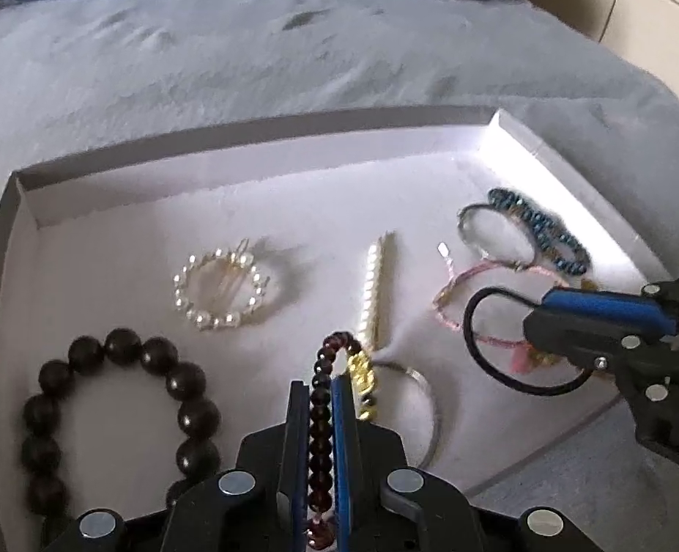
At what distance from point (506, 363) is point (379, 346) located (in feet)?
0.184

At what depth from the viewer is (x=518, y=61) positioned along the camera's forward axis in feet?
1.631

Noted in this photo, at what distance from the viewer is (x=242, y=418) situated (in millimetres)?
149

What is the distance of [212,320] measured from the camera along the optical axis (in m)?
0.173

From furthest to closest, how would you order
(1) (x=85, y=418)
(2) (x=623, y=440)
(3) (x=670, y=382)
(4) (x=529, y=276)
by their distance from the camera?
1. (4) (x=529, y=276)
2. (2) (x=623, y=440)
3. (1) (x=85, y=418)
4. (3) (x=670, y=382)

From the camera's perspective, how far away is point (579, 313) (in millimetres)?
162

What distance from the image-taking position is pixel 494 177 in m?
0.272

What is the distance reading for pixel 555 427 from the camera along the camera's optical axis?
0.532 feet

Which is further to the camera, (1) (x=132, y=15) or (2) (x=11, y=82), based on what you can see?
(1) (x=132, y=15)

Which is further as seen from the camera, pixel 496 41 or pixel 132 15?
pixel 496 41

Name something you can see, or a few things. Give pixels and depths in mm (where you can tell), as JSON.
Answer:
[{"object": "dark red bead bracelet", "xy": [321, 437]}, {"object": "black bead bracelet", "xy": [119, 394]}, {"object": "pearl ring clip", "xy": [220, 286]}, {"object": "shallow white tray", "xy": [249, 137], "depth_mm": 217}]

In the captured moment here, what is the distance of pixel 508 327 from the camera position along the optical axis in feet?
0.636

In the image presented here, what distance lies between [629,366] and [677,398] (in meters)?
0.023

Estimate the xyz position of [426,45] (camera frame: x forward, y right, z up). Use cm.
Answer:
(46.3, 10.1, 26.3)

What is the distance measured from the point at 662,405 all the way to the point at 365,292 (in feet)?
0.418

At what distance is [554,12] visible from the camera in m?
1.276

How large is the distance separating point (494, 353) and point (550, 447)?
0.155 ft

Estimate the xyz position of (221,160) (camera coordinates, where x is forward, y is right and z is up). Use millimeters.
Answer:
(218, -59, 58)
